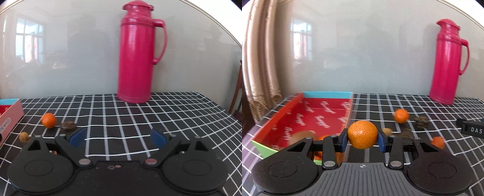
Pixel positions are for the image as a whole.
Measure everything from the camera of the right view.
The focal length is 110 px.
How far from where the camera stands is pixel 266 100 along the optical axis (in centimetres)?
42.5

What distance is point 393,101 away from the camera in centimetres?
41.9

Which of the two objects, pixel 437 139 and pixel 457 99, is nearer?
pixel 437 139

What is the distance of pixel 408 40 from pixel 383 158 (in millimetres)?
474

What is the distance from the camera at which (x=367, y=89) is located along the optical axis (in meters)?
0.52

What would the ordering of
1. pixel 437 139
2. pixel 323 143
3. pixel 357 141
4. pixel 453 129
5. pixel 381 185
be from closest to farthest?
pixel 381 185, pixel 323 143, pixel 357 141, pixel 437 139, pixel 453 129

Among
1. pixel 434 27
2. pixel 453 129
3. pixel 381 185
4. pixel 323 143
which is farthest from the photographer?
pixel 434 27

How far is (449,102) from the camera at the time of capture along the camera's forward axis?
1.294ft

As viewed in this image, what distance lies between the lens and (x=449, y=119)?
0.30 m

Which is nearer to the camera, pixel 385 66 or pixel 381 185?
pixel 381 185

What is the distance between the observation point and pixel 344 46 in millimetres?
440

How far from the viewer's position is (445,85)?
1.249ft

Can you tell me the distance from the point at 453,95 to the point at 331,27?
0.62 metres

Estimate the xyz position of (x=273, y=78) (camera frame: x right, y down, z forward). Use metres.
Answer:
(-0.448, -0.129, 0.422)

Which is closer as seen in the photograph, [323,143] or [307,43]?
[323,143]

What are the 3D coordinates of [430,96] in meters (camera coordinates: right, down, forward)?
(0.317, -0.035, 0.460)

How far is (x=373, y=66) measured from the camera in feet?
1.56

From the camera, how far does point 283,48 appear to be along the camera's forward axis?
1.416ft

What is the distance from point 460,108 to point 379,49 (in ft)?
1.49

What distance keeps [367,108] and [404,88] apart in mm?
246

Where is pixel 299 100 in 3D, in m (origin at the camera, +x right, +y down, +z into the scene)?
(-0.198, -0.011, 0.316)

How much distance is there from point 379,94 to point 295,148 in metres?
0.43

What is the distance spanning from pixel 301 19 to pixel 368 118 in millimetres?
557
